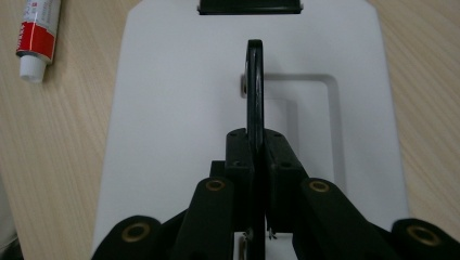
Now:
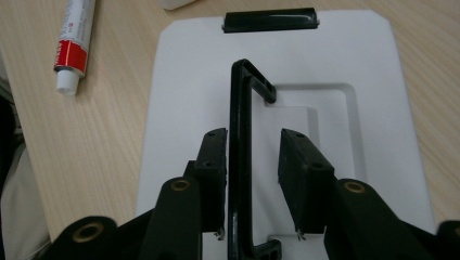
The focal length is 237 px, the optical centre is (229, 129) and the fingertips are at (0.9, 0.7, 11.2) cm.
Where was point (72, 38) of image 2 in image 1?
[36, 20]
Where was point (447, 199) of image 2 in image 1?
[423, 201]
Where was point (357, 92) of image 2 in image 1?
[339, 85]
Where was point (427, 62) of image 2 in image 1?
[411, 56]
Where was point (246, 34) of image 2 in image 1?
[224, 16]
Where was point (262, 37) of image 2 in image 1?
[241, 21]
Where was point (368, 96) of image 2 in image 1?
[350, 90]
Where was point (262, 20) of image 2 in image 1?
[241, 1]
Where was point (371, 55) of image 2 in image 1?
[355, 46]
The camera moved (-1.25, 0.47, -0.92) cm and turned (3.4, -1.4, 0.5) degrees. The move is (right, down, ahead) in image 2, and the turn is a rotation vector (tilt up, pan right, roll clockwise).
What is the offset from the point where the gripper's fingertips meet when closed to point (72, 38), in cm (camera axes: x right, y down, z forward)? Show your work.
Same point in image 1: (36, 20)
Lens distortion: small
With the camera's turn undone = (36, 20) rotated by (-3.4, 1.4, -0.5) degrees = (49, 40)
Parallax in x = 49 - 72 = -23 px
Pixels from centre = 49 - 229 = -180 px
Depth = (focal length · move right - pixels from centre · move ahead) / parallax = (237 · (-1.25) - (-180) · (-0.92)) / (-23) = (-296.25 - 165.6) / (-23) = -461.85 / (-23) = 20.1 cm
Right of the camera ≈ -13.5 cm
Down from the camera ≈ -7.9 cm
Offset = (right, down, depth) - fingertips = (-13.5, -7.9, 20.1) - (0.9, 0.7, 11.2) = (-14.4, -8.6, 8.9) cm
Would the fingertips close on that exact spot? no
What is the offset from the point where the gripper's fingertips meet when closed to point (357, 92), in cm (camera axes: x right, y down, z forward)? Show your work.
Same point in image 1: (339, 85)
Lens distortion: small
With the camera's turn undone = (339, 85) rotated by (-3.4, 1.4, -0.5) degrees = (345, 98)
Parallax in x = 345 - 357 = -12 px
Pixels from centre = 345 - 229 = 116 px
Depth = (focal length · move right - pixels from centre · move ahead) / parallax = (237 · (-1.25) - 116 · (-0.92)) / (-12) = (-296.25 - (-106.72)) / (-12) = -189.53 / (-12) = 15.8 cm
Right of the camera = (x - centre x) · depth / focal length = (357 - 229) · 15.8 / 237 = 8.5 cm
Down from the camera = (y - centre y) · depth / focal length = (92 - 129) · 15.8 / 237 = -2.5 cm
Offset = (right, down, depth) - fingertips = (8.5, -2.5, 15.8) - (0.9, 0.7, 11.2) = (7.6, -3.2, 4.6) cm
Would the fingertips close on that exact spot? no
